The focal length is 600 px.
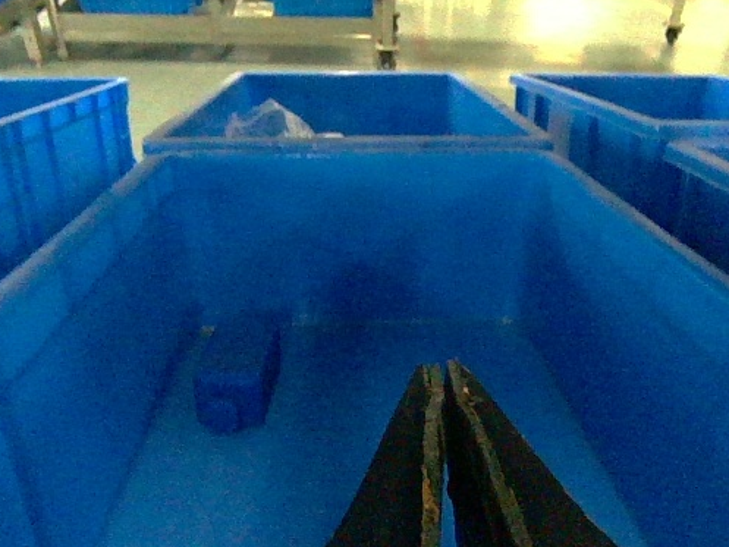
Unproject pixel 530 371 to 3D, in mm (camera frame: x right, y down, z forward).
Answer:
(129, 76, 457)

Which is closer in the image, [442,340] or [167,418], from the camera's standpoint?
[167,418]

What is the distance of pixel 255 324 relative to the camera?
44.6 centimetres

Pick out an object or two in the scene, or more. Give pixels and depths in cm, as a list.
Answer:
- blue bin [41,317]: 26.9 cm

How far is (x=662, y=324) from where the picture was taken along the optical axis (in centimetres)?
29.0

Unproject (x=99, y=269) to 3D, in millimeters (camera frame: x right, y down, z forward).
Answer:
(-145, -3, 331)

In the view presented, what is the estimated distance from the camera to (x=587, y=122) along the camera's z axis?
2.137 feet

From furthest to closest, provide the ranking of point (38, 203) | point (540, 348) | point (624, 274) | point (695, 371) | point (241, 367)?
point (38, 203) > point (540, 348) > point (241, 367) > point (624, 274) > point (695, 371)

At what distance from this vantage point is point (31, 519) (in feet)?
0.851

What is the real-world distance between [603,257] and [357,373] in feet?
0.678

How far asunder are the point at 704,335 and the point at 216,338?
12.16 inches

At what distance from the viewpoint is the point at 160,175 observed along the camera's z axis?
0.444 m

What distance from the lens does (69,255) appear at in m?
0.297

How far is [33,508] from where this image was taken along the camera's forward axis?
0.856 feet

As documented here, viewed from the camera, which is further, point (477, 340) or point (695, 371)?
point (477, 340)

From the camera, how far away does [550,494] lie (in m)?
0.070

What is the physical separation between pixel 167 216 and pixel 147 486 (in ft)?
0.640

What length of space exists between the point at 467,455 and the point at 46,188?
2.324ft
